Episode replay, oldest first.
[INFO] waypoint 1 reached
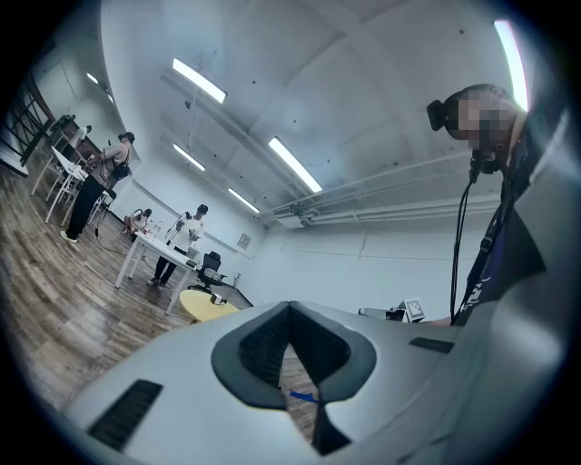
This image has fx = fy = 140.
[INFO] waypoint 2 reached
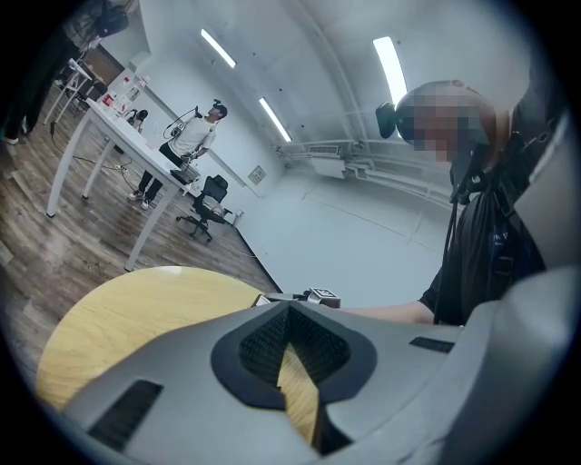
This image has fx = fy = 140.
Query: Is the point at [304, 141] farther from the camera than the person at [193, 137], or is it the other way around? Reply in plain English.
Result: Of the point at [304, 141] and the person at [193, 137], the one sitting further away is the point at [304, 141].
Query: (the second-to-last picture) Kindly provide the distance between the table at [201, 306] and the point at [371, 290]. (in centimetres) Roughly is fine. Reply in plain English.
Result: As the crow flies, the table at [201, 306] to the point at [371, 290] is 268 cm.
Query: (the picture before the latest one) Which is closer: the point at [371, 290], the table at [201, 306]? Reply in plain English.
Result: Of the point at [371, 290] and the table at [201, 306], the lower depth value goes to the table at [201, 306].
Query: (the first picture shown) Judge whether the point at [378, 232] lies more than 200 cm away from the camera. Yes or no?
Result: Yes.
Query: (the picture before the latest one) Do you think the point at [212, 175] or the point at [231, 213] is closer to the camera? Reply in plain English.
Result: Of the point at [231, 213] and the point at [212, 175], the one nearer the lens is the point at [212, 175].
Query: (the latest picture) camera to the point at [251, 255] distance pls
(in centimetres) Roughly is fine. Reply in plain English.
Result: The distance from the camera to the point at [251, 255] is 379 cm.
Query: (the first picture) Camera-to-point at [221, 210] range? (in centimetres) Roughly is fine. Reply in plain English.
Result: The depth at the point at [221, 210] is 553 cm.
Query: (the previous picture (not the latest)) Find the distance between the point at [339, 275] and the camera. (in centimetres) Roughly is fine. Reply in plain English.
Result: The estimated depth of the point at [339, 275] from the camera is 290 cm.
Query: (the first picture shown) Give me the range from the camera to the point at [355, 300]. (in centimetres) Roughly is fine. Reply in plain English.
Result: Relative to the camera, the point at [355, 300] sits at a depth of 236 cm.
